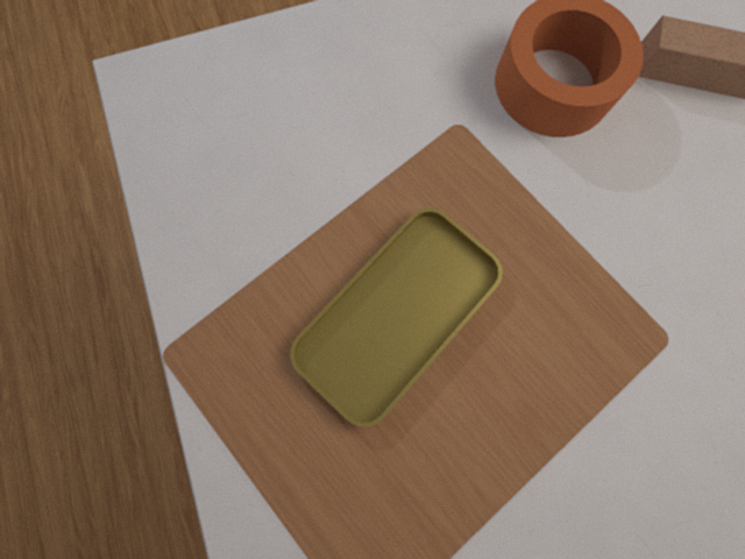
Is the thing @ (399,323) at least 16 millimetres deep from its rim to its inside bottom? Nope
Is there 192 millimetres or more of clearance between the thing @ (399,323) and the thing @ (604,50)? Nope
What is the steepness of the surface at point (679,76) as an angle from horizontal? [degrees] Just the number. 90
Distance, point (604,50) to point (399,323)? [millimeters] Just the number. 306
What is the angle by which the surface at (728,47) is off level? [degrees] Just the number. 0
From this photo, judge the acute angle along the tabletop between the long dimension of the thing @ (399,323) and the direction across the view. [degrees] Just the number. 48
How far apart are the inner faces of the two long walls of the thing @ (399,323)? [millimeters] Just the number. 86
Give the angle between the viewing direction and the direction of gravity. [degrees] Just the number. 13
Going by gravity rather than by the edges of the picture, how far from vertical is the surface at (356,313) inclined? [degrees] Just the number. 90
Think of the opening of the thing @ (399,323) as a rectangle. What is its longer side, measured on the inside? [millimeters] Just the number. 171
